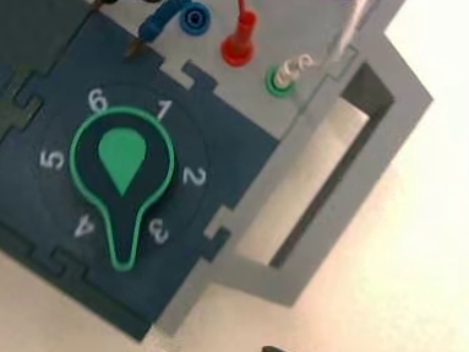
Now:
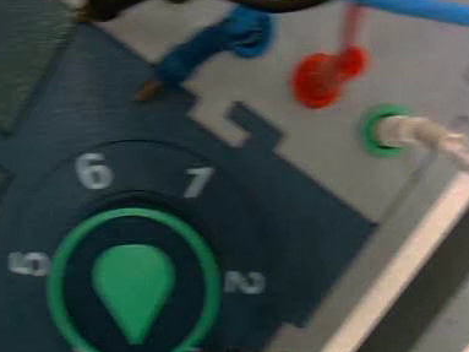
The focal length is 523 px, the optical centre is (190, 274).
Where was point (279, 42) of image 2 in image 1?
[212, 24]
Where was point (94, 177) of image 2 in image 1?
[98, 104]
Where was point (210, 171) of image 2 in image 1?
[171, 102]
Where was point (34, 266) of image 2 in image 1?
[55, 161]
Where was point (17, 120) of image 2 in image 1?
[51, 67]
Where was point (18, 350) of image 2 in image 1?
[40, 220]
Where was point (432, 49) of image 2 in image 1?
[306, 34]
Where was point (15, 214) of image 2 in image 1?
[45, 126]
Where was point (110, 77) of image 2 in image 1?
[110, 44]
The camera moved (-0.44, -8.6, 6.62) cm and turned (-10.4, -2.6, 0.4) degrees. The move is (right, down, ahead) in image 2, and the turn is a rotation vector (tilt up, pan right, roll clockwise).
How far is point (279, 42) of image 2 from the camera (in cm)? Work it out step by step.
In image 1: (212, 24)
Lens distortion: small
Without the rotation = (212, 24) rotated by (10.4, 2.6, -0.4) degrees = (237, -107)
Disparity in y = -107 - 42 = -149 px
Pixels from centre = -107 - 274 = -381 px
Depth = (focal length × move down - pixels from centre × move ahead) / disparity = (523 × (-8.6) - (-381) × 6.62) / (-149) = (-4497.8 - (-2522.22)) / (-149) = -1975.58 / (-149) = 13.3 cm
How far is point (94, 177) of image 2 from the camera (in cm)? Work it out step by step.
In image 1: (98, 104)
Lens distortion: small
Without the rotation = (98, 104) rotated by (10.4, 2.6, -0.4) degrees = (114, -6)
Disparity in y = -6 - 177 = -183 px
Pixels from centre = -6 - 274 = -280 px
Depth = (focal length × move down - pixels from centre × move ahead) / disparity = (523 × (-8.6) - (-280) × 6.62) / (-183) = (-4497.8 - (-1853.6)) / (-183) = -2644.2 / (-183) = 14.4 cm
